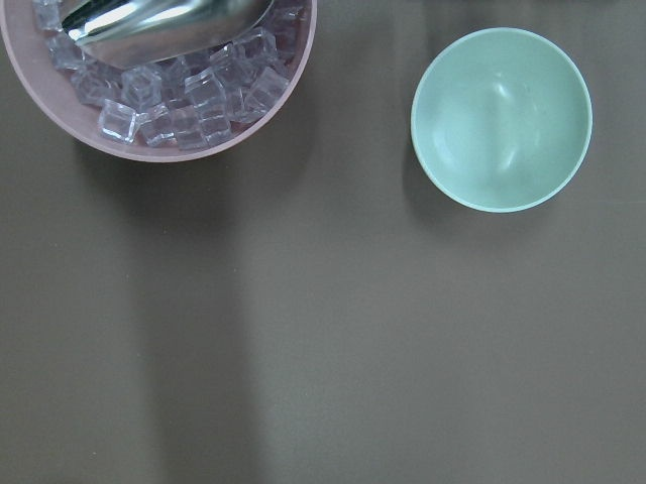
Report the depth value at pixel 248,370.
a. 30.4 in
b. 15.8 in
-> b.
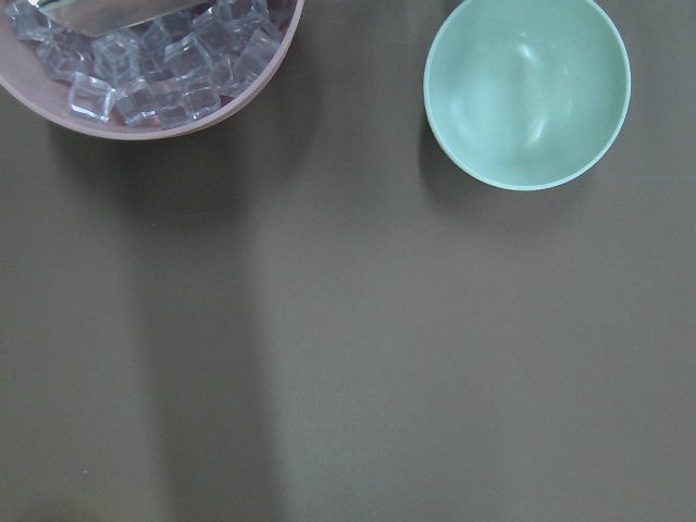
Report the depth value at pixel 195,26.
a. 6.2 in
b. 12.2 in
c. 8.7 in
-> b.
